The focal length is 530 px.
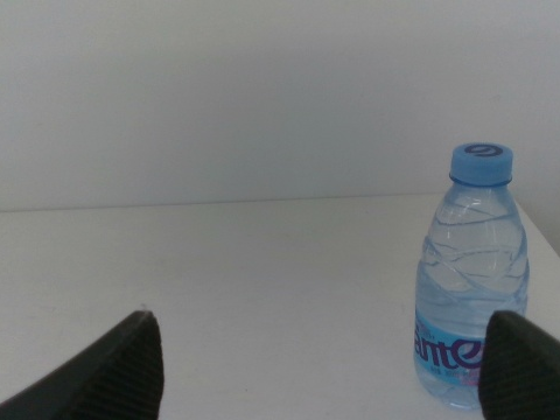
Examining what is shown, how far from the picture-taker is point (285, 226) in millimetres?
575

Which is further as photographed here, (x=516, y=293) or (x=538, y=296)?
(x=538, y=296)

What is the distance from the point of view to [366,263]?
50.2cm

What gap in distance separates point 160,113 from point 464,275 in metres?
0.43

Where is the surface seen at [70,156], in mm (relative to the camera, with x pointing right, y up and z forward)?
(-251, 64, 642)

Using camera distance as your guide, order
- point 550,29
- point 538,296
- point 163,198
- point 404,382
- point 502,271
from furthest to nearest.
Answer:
point 163,198
point 550,29
point 538,296
point 404,382
point 502,271

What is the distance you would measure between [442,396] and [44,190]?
1.754ft

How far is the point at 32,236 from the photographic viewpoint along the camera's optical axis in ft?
1.87

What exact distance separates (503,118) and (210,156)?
339 mm

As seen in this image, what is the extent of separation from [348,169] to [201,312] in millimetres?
275

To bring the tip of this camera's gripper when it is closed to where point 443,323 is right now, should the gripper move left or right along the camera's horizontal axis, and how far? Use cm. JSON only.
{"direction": "right", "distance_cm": 8.5}

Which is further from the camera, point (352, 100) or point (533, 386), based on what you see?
point (352, 100)

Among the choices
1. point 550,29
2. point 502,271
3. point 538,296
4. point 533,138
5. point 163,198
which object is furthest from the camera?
point 163,198

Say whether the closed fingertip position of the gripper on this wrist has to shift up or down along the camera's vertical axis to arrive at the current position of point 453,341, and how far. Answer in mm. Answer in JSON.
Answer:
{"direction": "down", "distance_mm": 44}

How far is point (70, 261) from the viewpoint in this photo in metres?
0.52

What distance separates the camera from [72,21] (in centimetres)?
57.1

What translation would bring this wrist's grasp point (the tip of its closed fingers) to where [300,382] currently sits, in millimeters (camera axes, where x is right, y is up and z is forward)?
(4, -87, 246)

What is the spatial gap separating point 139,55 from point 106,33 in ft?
0.13

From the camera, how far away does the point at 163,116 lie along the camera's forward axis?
2.012 ft

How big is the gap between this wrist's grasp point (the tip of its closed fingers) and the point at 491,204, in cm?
18.9

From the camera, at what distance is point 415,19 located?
1.800ft

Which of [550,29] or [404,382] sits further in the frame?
[550,29]

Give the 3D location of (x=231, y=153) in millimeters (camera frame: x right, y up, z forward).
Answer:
(-58, 67, 629)

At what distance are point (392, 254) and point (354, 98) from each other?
0.19 metres

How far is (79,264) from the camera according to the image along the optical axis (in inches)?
20.24

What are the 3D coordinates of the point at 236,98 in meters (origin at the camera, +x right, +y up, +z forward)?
(-0.049, 0.126, 0.598)

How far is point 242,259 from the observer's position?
0.52 m
